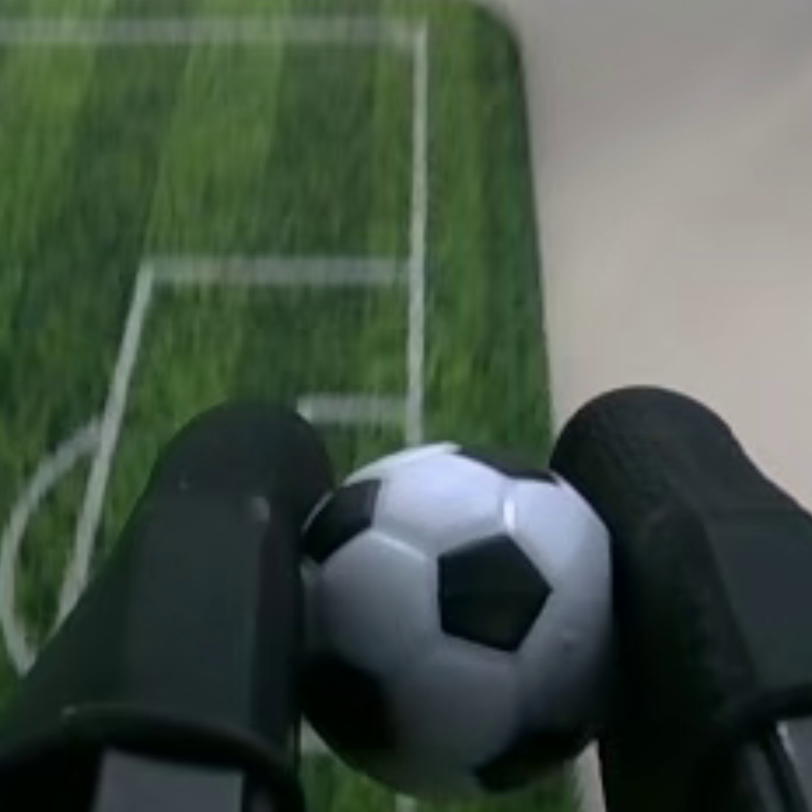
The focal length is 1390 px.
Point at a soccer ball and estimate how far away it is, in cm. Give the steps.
Pixel: (460, 561)
Endpoints: (453, 796), (461, 450)
Apparent size = √((461 − 453)² + (796 − 450)²) = 346 px
Actual size ≈ 2.1 cm
Distance from the camera = focal length × actual size ÷ apparent size = 1390 × 2.1 ÷ 346 = 8.4 cm
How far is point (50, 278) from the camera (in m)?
0.166
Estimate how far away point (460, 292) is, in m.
0.158
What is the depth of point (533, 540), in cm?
8.0
